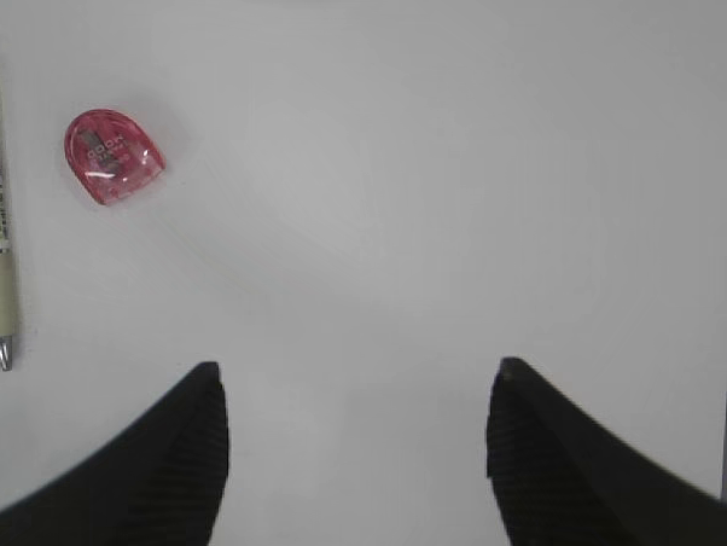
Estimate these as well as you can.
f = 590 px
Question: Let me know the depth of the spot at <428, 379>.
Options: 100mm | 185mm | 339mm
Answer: 339mm

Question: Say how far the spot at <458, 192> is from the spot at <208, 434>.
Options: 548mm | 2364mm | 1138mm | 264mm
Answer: 264mm

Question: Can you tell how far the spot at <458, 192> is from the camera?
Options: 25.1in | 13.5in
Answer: 13.5in

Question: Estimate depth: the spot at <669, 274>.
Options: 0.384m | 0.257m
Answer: 0.384m

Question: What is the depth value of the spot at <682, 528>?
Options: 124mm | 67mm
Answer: 67mm

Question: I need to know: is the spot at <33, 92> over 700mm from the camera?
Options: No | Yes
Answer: No

